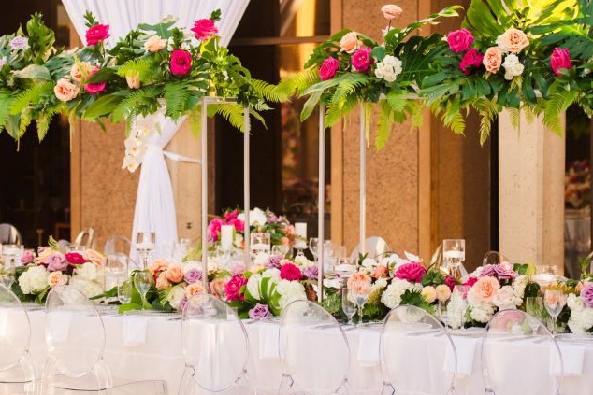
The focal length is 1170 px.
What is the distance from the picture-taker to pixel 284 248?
23.4ft

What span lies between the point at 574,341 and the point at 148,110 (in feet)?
7.28

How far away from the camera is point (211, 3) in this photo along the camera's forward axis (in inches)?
341

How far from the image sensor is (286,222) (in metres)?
7.62

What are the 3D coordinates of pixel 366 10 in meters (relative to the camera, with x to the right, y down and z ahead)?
(0.53, -1.43, 8.96)

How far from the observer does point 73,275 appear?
5981mm

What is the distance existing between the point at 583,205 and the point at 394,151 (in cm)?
178

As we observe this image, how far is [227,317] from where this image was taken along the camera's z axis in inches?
188

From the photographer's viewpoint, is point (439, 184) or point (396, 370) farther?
point (439, 184)

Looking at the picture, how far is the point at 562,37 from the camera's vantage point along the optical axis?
4.53 metres

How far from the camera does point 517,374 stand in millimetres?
4296

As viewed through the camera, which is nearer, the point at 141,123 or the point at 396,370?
the point at 396,370

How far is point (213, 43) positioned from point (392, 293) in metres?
1.46

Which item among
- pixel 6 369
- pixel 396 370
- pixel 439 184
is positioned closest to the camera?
pixel 396 370

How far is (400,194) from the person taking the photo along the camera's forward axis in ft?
28.8

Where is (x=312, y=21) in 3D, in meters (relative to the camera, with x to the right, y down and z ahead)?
(0.14, -1.48, 9.86)

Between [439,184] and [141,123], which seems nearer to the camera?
[141,123]

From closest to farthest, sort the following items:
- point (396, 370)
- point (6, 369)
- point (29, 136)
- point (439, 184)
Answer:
point (396, 370)
point (6, 369)
point (439, 184)
point (29, 136)

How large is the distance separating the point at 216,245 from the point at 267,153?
3218mm

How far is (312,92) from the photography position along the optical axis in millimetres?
5139

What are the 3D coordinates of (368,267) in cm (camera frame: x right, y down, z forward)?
(32, 32, 526)

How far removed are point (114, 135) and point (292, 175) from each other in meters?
1.54

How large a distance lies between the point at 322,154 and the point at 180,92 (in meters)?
0.70
